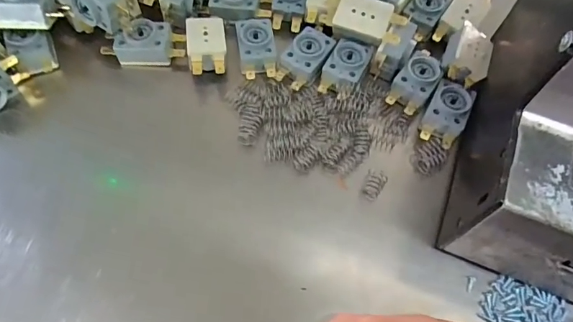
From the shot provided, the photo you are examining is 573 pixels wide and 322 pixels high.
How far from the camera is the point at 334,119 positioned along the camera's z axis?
11.31 inches

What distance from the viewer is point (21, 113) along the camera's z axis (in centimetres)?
29.6

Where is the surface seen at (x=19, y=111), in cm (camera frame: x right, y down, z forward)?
(-18.7, -3.5, 29.5)

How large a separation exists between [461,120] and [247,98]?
0.145 meters

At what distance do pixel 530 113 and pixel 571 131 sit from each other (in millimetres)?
21

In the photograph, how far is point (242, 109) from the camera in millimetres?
288

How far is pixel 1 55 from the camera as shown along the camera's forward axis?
280mm

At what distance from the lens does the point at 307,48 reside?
301 mm

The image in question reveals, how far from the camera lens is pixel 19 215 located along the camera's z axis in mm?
308

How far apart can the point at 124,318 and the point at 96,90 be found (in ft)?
0.637

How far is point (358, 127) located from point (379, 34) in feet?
0.220

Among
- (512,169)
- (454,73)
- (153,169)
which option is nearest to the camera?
(512,169)

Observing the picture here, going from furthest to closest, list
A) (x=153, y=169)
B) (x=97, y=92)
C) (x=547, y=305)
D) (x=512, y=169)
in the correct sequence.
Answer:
(x=153, y=169), (x=97, y=92), (x=547, y=305), (x=512, y=169)

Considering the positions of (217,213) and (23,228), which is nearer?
(23,228)

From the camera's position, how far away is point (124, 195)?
1.146ft

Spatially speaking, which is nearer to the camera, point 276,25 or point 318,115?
point 318,115

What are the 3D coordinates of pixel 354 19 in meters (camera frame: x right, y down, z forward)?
(0.048, -0.099, 0.295)

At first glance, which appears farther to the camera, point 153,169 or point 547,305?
point 153,169

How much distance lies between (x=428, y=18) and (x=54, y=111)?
0.288 meters

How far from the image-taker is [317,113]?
0.289 metres

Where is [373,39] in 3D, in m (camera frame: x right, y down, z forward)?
(0.061, -0.085, 0.294)

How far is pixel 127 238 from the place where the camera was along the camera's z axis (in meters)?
0.359

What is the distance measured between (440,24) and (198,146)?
0.215 meters
